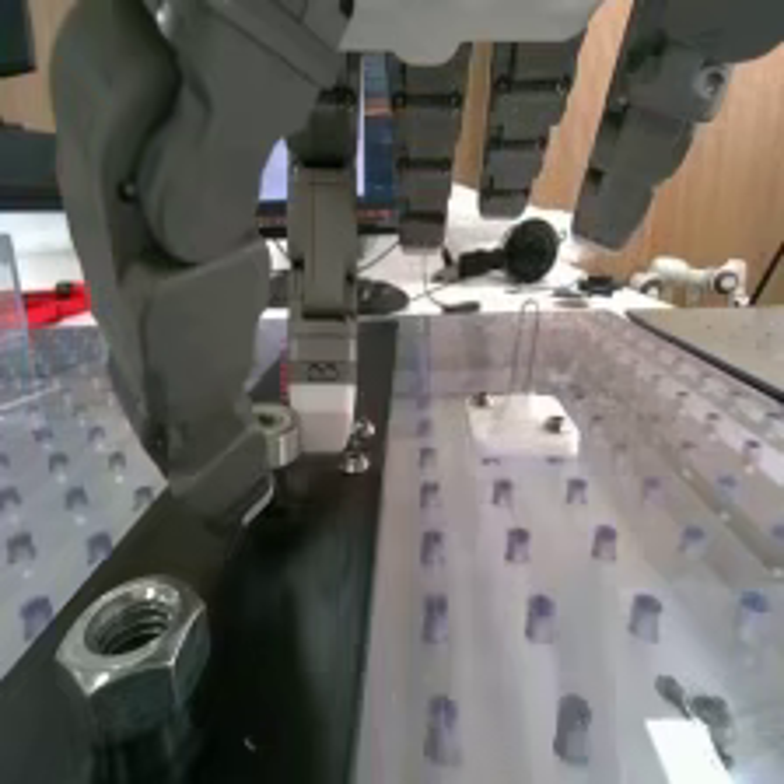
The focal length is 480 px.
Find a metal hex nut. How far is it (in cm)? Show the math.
Location: (138, 656)
Edge pixels: (107, 597), (173, 708)
Apparent size = sqrt((173 - 107)**2 + (708 - 597)**2) = 129 px
Physical size ~ 1.9 cm
Distance from the camera = focal length * physical size / apparent size = 480 * 1.9 / 129 = 7.1 cm
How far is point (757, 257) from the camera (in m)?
2.521
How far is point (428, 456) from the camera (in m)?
0.181
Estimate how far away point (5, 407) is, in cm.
24.2
